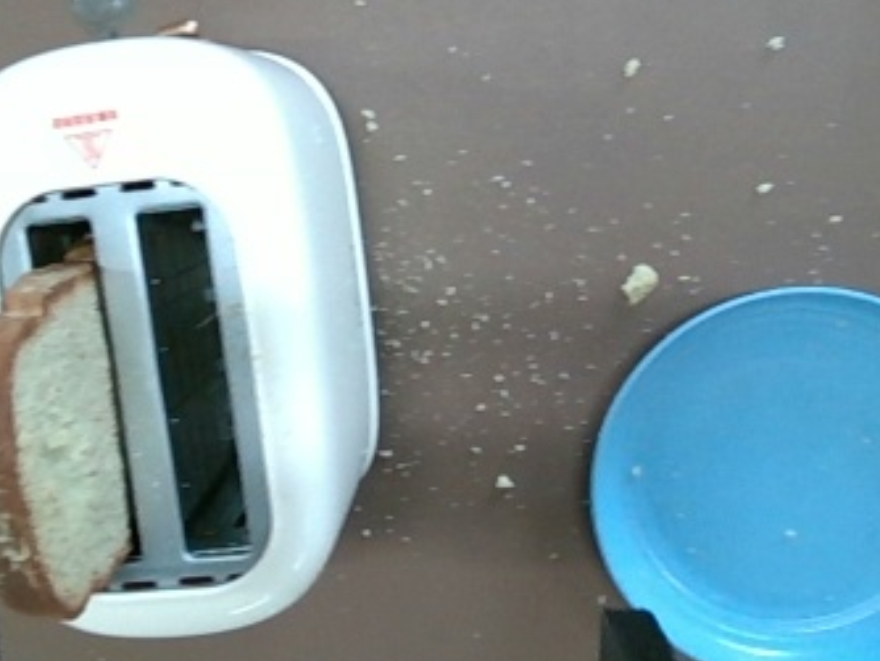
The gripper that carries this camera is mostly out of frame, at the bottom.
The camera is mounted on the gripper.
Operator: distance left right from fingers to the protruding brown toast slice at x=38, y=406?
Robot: left: 9.2 centimetres
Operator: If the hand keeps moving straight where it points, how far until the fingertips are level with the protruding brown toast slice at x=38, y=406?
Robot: 15.2 centimetres
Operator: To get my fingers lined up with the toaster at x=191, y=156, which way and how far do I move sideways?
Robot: left: 5.1 centimetres
